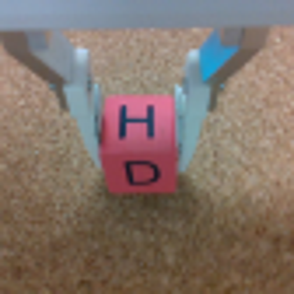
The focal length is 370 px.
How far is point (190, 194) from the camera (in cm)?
20.2
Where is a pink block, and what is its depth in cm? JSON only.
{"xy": [138, 152], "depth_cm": 17.1}
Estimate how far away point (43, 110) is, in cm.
24.1
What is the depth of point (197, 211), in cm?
19.5
